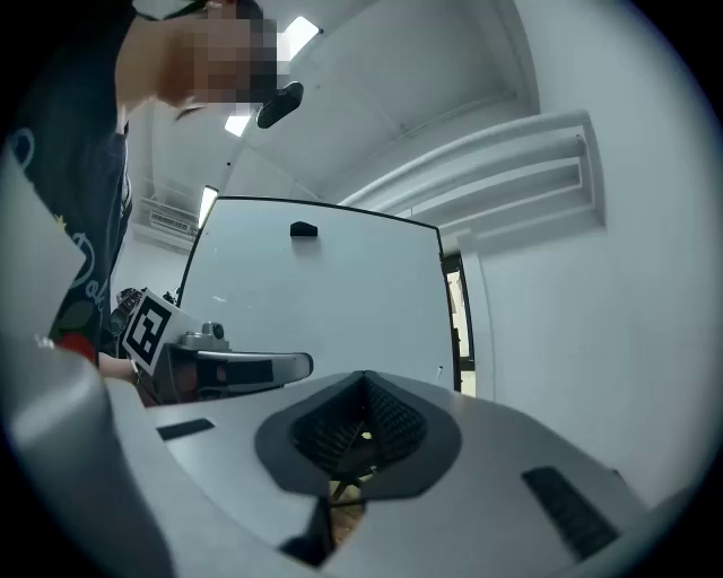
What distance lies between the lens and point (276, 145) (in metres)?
1.596

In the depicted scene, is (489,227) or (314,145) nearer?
(489,227)

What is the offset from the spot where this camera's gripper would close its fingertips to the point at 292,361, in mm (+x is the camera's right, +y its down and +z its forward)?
(-55, 10, 27)

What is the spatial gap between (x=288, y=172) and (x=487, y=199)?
7.773ft

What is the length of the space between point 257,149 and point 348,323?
2509mm

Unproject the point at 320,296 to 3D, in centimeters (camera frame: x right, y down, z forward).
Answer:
(-16.7, 3.0, 64.3)

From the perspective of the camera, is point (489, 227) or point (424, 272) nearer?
point (424, 272)

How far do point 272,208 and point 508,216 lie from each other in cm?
145.1

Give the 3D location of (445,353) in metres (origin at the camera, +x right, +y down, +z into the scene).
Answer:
(0.384, 0.306, 0.722)

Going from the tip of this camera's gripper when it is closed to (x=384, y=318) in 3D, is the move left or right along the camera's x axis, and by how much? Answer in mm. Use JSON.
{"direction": "right", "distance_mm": 94}

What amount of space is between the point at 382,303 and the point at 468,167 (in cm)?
98.7

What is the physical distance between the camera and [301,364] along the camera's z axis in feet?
0.457

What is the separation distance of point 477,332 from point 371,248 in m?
0.807

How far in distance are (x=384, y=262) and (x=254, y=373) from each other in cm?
70.1

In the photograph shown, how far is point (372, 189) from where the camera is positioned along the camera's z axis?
40.32 inches

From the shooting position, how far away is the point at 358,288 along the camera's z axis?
696 mm

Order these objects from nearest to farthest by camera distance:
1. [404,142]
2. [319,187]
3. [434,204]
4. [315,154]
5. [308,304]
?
1. [308,304]
2. [434,204]
3. [404,142]
4. [315,154]
5. [319,187]

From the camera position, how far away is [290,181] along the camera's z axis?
2.073 m

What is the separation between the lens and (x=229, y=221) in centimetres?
61.2

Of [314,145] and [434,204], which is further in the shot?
[314,145]

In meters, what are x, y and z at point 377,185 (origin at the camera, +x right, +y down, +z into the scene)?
(0.093, -0.665, 0.999)

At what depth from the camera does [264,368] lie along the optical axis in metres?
0.118

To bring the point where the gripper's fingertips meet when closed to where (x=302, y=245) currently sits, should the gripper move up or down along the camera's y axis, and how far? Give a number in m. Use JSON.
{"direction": "up", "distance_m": 0.233}

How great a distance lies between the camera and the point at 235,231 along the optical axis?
2.000 feet

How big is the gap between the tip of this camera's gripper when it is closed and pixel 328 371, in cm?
54.2

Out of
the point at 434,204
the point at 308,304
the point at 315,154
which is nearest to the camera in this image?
the point at 308,304

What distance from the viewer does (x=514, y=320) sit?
801mm
